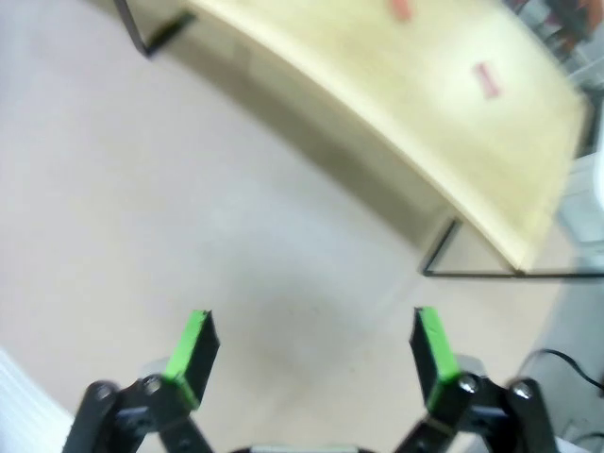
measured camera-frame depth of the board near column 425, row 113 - 20 cm
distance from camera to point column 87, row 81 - 32 cm
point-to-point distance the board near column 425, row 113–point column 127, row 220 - 29 cm
